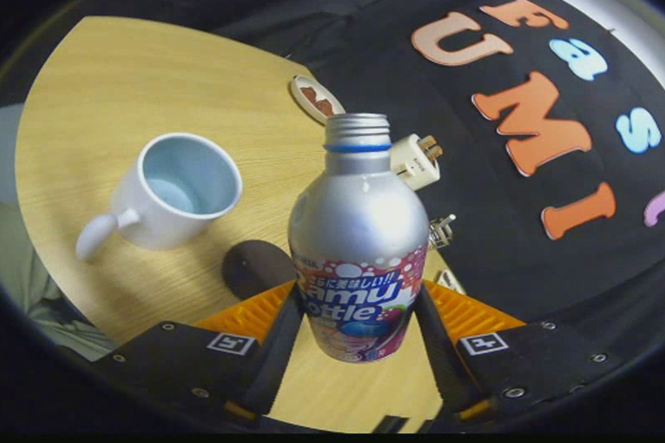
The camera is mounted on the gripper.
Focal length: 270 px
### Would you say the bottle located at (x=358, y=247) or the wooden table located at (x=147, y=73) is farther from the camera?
the wooden table

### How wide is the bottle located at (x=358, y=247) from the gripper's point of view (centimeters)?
approx. 6 cm

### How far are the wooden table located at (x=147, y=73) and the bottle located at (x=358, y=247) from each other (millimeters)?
approx. 387 mm

